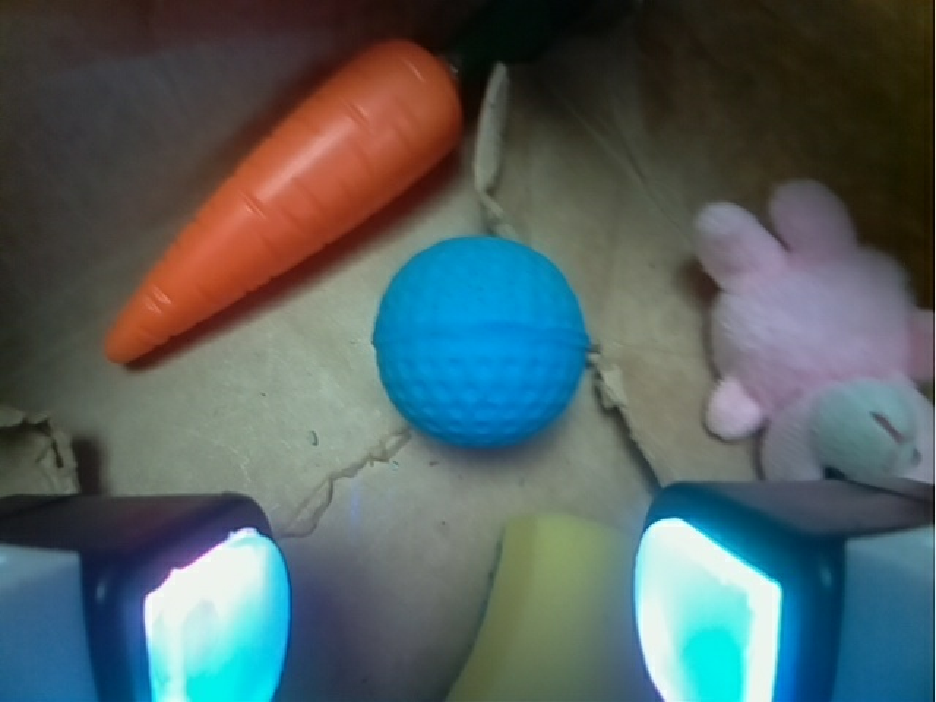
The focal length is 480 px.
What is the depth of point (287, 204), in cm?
9.8
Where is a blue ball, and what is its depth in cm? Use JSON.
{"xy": [478, 332], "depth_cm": 7.5}
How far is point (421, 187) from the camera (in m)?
0.122
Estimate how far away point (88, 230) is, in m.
0.099
